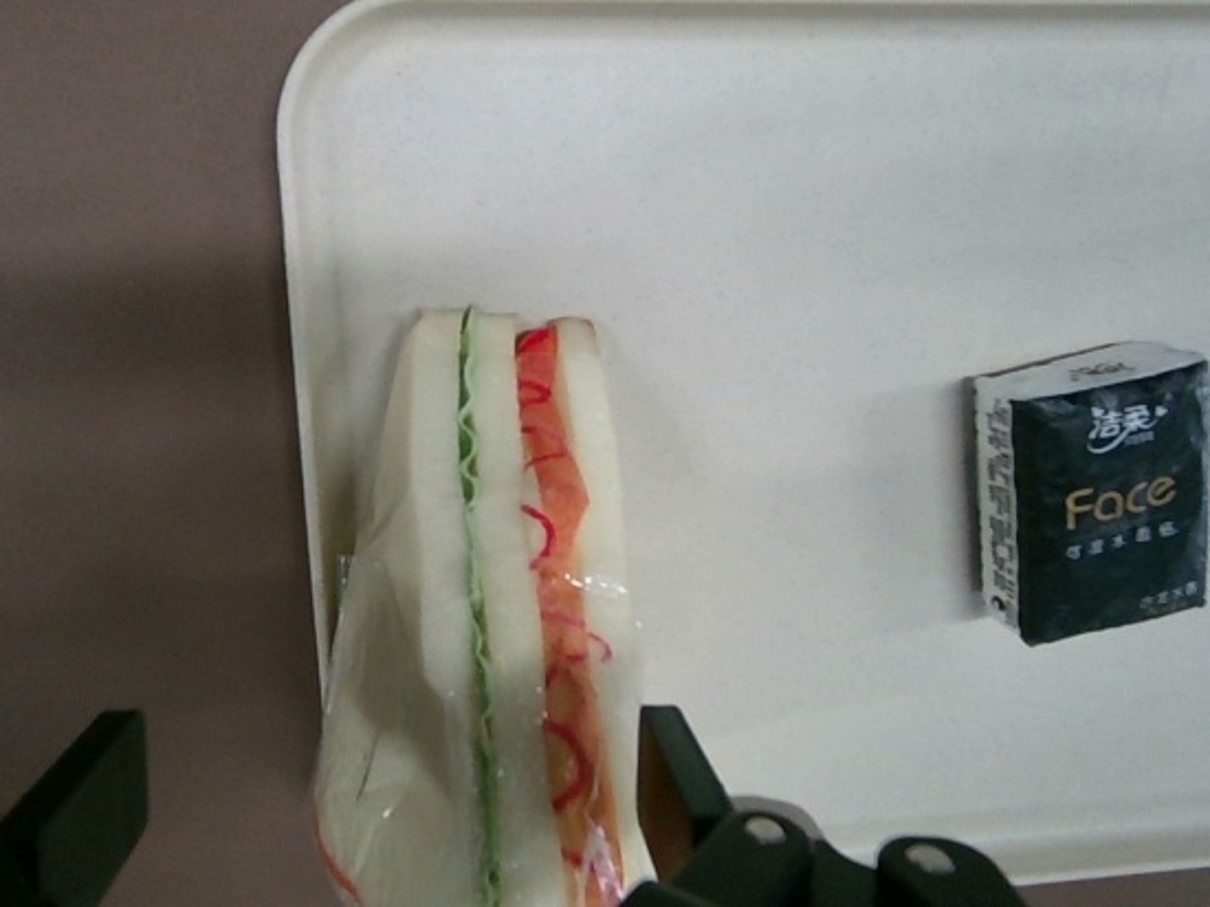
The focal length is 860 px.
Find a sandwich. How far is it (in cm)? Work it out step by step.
Position in the image: (507, 577)
Endpoints: (339, 607), (630, 607)
Apparent size = 630 - 339 = 291 px
True size ≈ 6.2 cm
Depth = focal length × true size / apparent size = 860 × 6.2 / 291 = 18.3 cm
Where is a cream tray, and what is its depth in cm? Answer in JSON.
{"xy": [795, 183], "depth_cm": 22.3}
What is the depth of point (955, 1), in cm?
20.9
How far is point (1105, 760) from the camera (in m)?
0.276
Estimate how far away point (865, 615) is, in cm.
25.5
